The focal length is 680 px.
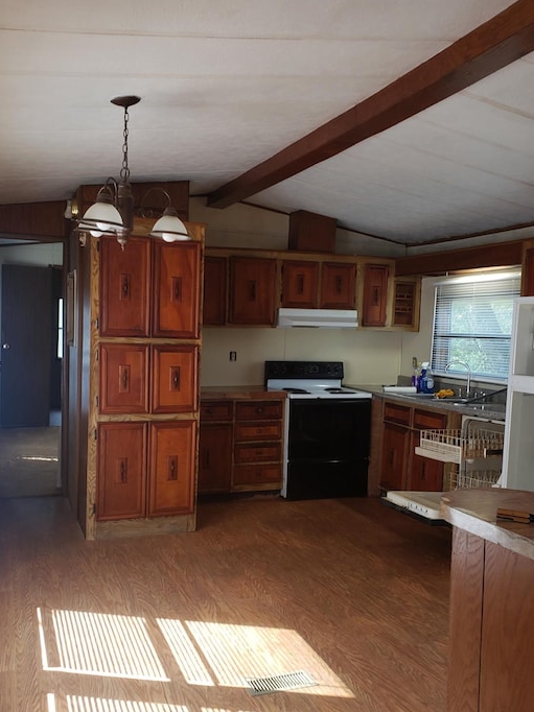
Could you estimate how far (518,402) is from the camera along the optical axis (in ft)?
12.4

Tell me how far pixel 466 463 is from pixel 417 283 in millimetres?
2385

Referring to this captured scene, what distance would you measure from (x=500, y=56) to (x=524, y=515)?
5.55 ft

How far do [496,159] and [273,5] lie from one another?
2.17 m

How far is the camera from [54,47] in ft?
7.38

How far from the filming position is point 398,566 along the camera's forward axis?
13.8 feet

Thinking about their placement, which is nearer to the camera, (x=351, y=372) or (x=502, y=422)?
(x=502, y=422)

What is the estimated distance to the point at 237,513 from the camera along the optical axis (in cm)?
532

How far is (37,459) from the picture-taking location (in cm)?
705

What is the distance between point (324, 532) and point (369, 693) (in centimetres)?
213

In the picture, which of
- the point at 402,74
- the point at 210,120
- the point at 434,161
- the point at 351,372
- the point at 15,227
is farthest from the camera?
the point at 351,372

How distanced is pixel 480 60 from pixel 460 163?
1.63 m

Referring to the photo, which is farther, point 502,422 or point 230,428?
point 230,428

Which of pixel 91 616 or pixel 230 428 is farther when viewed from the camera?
pixel 230 428

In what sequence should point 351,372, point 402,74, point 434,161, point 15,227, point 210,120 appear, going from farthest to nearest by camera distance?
point 351,372 → point 15,227 → point 434,161 → point 210,120 → point 402,74

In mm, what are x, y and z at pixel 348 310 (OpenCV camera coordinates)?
(733, -407, 6085)

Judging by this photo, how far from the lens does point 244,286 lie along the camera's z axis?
577 centimetres

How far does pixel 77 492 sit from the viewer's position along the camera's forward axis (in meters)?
4.99

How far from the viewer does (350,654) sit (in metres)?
3.05

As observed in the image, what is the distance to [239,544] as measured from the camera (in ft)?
14.9

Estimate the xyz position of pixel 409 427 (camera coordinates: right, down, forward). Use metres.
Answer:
(1.15, 0.58, 5.44)

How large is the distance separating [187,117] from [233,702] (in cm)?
264

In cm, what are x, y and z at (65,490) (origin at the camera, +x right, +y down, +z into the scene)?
(-170, 113, 568)
